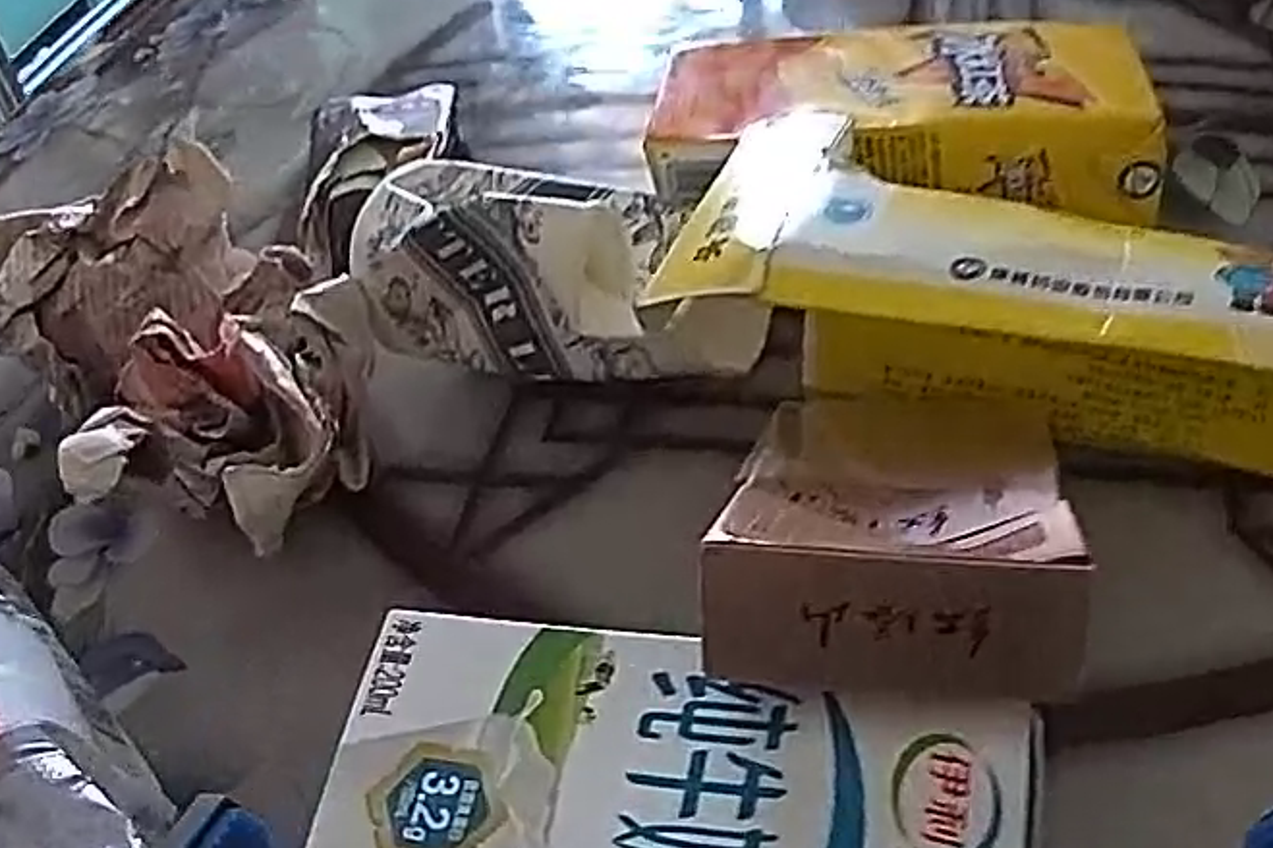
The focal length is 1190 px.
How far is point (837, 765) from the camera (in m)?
0.17
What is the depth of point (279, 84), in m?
0.44
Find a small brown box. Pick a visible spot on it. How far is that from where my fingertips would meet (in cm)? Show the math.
Where the fingertips would meet: at (765, 813), depth: about 12.9 cm
Small brown box: at (885, 547), depth: about 16.4 cm
Forward = object depth - fingertip depth = 16.4 - 12.9 = 3.5 cm
Right of the fingertips: about 1.7 cm
Down from the fingertips: about -2.8 cm
Straight-line distance = sqrt(forward^2 + right^2 + down^2) = sqrt(3.5^2 + 1.7^2 + (-2.8)^2) = 4.8 cm
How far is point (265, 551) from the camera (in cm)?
24.9
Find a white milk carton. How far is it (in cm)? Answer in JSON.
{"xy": [584, 808], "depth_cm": 17.3}
